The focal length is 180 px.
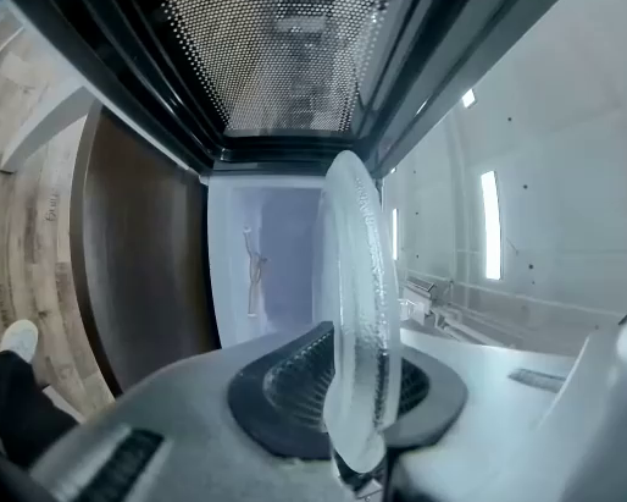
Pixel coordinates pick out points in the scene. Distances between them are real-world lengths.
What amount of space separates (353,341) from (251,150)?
210 mm

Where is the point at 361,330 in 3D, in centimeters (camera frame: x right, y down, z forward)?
(2.6, 4.4, 9.5)

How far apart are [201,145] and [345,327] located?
0.725ft

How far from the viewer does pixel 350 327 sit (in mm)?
99

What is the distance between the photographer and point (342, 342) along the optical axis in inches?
4.02

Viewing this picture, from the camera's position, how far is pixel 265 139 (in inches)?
6.95

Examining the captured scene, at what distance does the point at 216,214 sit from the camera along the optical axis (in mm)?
238

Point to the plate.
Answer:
(354,292)

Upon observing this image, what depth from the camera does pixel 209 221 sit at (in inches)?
9.36

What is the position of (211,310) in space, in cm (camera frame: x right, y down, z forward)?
(-16.1, 9.5, 27.3)

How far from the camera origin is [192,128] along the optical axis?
0.146 metres

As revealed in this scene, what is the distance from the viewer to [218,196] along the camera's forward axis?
233mm

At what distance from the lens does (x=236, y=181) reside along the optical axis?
227 mm
